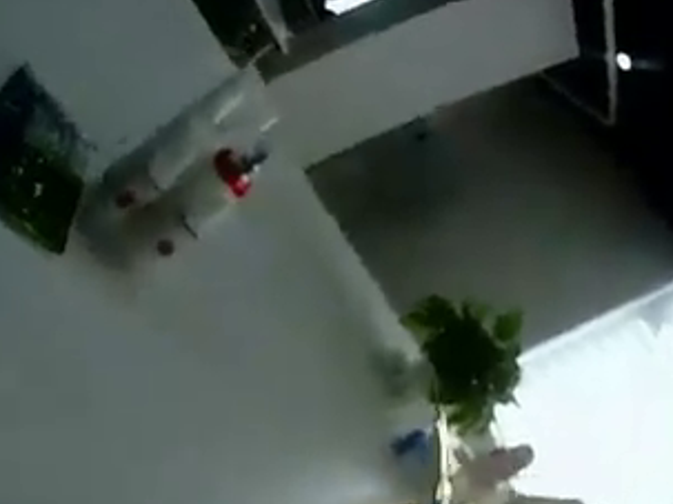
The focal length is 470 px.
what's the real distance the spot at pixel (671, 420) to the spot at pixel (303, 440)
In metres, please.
2.31 metres.
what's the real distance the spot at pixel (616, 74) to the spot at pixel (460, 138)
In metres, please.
1.30 metres.
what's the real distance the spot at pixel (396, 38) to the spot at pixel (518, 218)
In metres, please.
1.40 metres.
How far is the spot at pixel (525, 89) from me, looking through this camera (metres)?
3.61 metres.
